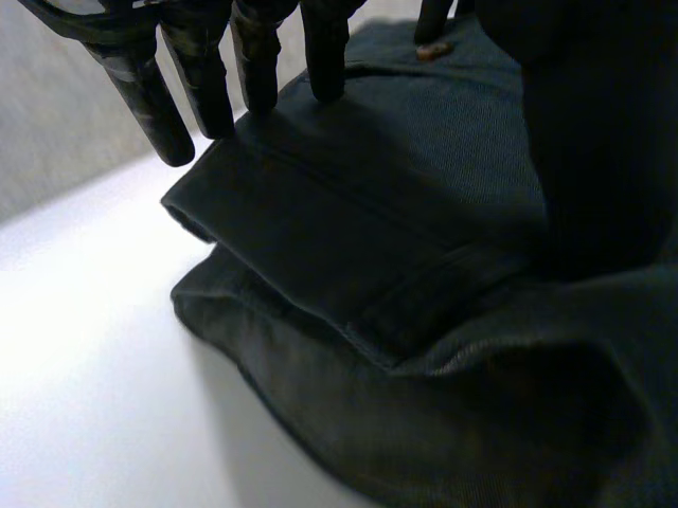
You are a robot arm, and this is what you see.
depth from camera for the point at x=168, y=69 around 51.8 cm
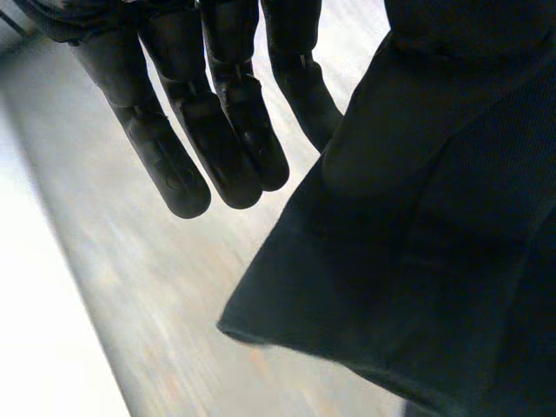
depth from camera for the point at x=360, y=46 around 74.8 cm
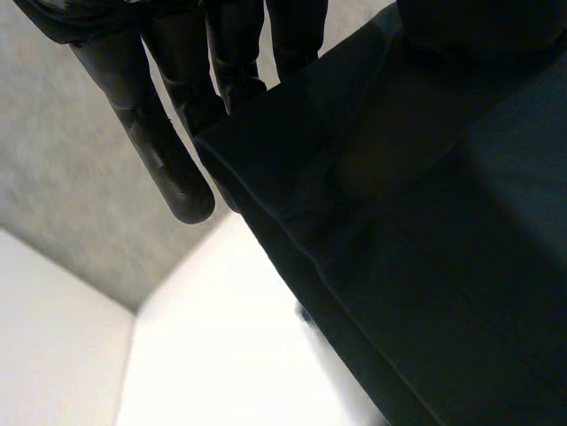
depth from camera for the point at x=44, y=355 around 47.8 cm
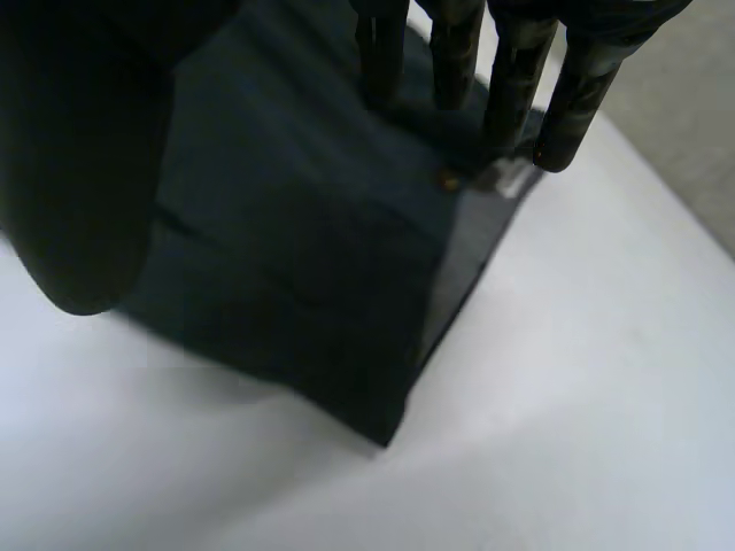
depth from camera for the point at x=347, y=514 around 16.6 cm
